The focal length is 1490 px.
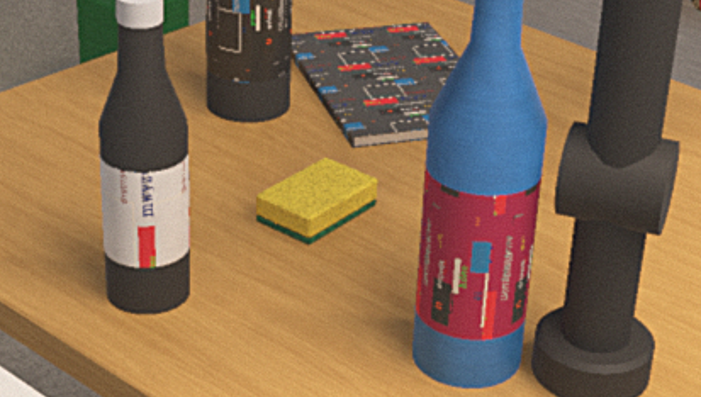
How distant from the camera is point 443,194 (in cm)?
94.3

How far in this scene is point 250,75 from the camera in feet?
4.302

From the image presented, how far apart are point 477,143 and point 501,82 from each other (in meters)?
0.040

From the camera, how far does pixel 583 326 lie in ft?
3.215

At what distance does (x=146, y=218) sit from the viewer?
40.51 inches

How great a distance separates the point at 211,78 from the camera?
1.332 meters

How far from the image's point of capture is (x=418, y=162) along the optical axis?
1283 millimetres

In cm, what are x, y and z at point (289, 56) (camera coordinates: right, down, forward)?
(-5.4, -12.6, 133.3)

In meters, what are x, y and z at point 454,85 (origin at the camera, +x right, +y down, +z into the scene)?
(0.064, -0.070, 0.923)

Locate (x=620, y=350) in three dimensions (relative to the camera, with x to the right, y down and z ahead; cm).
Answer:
(18.0, 10.2, 98.9)

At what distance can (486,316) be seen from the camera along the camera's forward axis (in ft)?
3.204

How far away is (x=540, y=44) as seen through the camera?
4.963 ft

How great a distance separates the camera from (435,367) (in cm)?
100.7

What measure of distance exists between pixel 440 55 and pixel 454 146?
0.542 metres

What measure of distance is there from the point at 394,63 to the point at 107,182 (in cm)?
47.0
